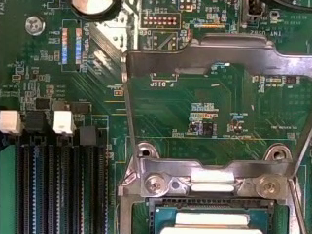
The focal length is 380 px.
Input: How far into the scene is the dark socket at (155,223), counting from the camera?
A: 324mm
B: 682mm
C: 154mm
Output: C
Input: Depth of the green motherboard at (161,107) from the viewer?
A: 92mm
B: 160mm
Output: B
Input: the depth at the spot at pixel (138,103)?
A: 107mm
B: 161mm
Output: B
